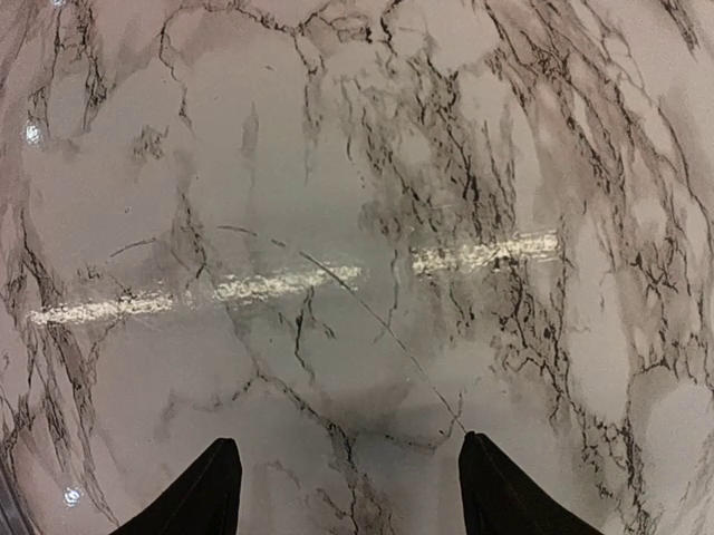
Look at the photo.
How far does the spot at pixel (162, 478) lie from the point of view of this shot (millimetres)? 126 millimetres.
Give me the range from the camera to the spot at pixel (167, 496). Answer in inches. 2.5 inches.
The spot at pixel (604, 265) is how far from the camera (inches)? 4.4 inches.
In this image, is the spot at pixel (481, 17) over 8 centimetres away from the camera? Yep.
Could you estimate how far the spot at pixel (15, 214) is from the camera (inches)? 5.3 inches.
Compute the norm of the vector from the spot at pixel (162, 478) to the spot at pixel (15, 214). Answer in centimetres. 13.9 centimetres.
